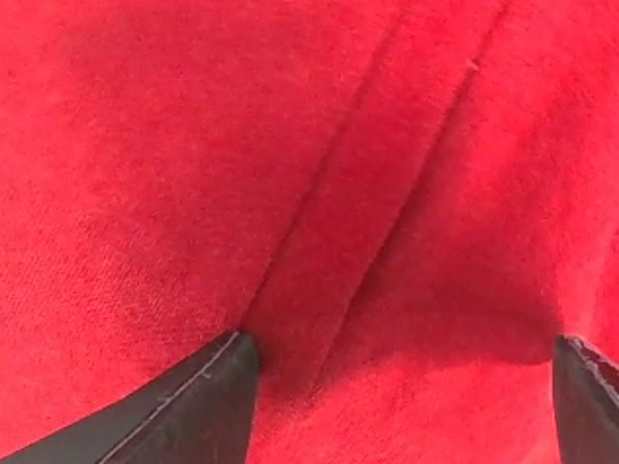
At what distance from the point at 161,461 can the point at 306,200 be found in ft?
0.168

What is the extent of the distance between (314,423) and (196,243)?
1.77 inches

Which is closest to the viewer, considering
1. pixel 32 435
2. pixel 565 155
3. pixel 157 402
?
pixel 157 402

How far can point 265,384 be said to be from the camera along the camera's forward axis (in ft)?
0.501

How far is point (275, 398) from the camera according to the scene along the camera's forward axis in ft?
0.504

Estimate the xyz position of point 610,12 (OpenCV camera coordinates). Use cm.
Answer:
(5.0, -3.7, 12.1)

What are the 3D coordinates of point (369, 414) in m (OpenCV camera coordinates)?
(0.012, 0.037, 0.155)

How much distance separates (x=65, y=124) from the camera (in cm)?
12.8

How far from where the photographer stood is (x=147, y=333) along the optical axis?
14.5 centimetres

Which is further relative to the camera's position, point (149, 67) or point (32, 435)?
point (32, 435)

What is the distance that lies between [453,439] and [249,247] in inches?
2.41

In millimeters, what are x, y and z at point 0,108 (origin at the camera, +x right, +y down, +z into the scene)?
(-46, -19, 125)

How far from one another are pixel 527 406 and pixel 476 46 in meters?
0.079

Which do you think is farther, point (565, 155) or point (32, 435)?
point (32, 435)

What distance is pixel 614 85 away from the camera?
0.126m

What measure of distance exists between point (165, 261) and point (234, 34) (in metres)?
0.042

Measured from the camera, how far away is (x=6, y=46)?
12.0cm

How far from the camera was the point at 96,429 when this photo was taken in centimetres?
10.1

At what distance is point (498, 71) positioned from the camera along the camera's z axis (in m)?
0.124

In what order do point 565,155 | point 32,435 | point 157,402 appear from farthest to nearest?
point 32,435 → point 565,155 → point 157,402

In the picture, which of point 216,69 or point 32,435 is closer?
point 216,69

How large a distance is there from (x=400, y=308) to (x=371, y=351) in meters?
0.011

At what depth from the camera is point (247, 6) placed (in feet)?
0.391
